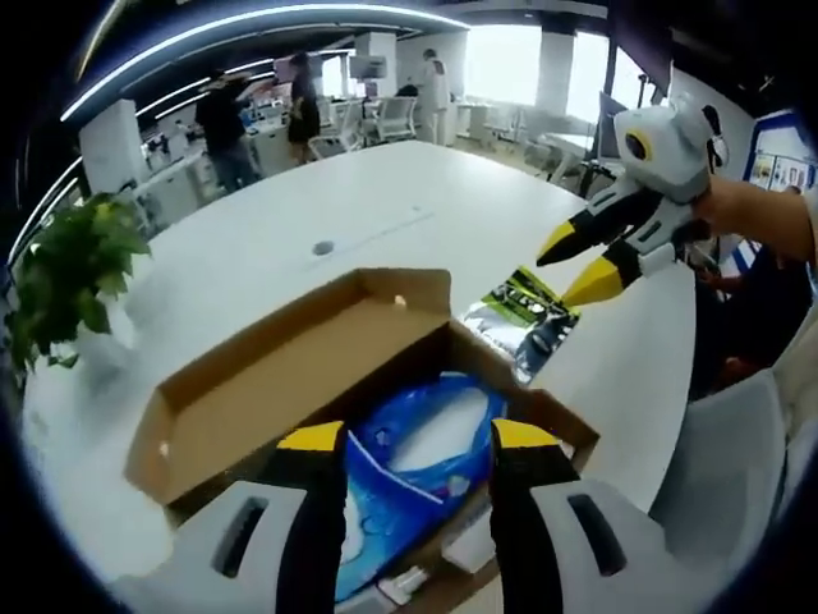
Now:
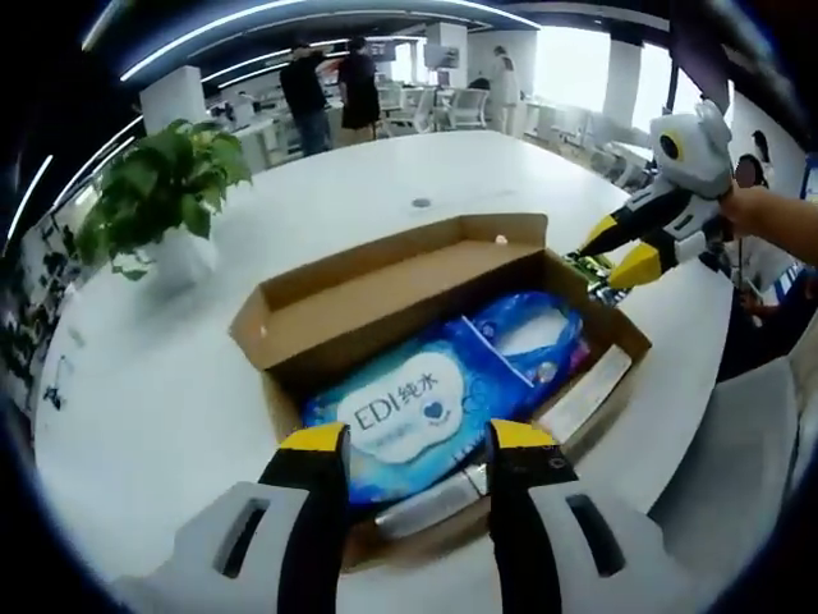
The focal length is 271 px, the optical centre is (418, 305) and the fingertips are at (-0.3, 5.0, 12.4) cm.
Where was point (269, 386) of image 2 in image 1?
[174, 525]
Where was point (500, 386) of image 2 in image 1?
[400, 507]
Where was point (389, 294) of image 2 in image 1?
[281, 398]
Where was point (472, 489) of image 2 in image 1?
[387, 601]
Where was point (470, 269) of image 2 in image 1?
[364, 361]
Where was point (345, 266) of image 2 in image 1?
[239, 353]
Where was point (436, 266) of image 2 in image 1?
[332, 345]
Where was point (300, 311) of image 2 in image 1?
[202, 415]
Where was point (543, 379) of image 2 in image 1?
[454, 493]
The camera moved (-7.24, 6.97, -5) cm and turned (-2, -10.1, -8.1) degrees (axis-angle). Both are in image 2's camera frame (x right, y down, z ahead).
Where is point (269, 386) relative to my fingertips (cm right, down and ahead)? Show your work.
In image 1: (174, 525)
Lens distortion: too large to triangulate
Depth by eye ≈ 16.5 cm
Right of the camera ≈ -10.6 cm
Down from the camera ≈ 5.8 cm
Offset = (right, down, depth) − fingertips = (-10.6, 5.8, 16.5) − (-0.3, 5.0, 12.4) = (-10.3, 0.8, 4.1) cm
Between the fingers? no
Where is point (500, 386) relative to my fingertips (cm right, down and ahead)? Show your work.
In image 1: (400, 507)
Lens distortion: too large to triangulate
Depth by eye ≈ 21.1 cm
Right of the camera ≈ 6.8 cm
Down from the camera ≈ 6.8 cm
Offset = (right, down, depth) − fingertips = (6.8, 6.8, 21.1) − (-0.3, 5.0, 12.4) = (7.1, 1.8, 8.7) cm
Between the fingers? no
